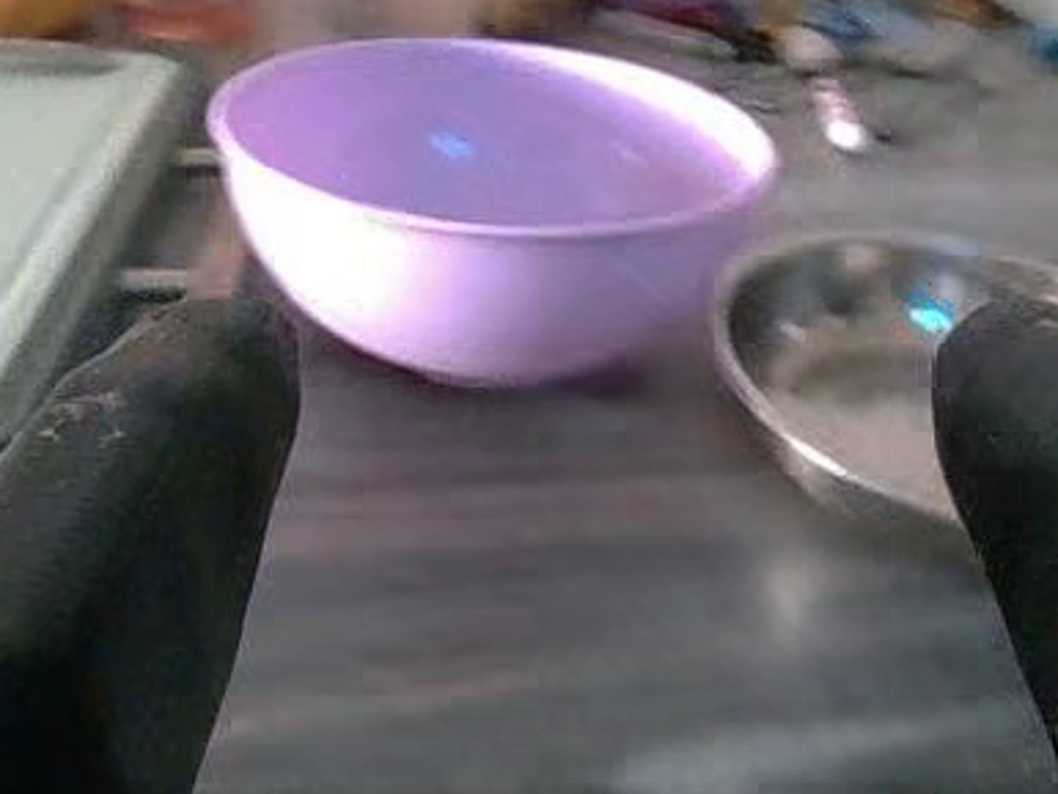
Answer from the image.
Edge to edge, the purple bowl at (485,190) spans 116 mm.
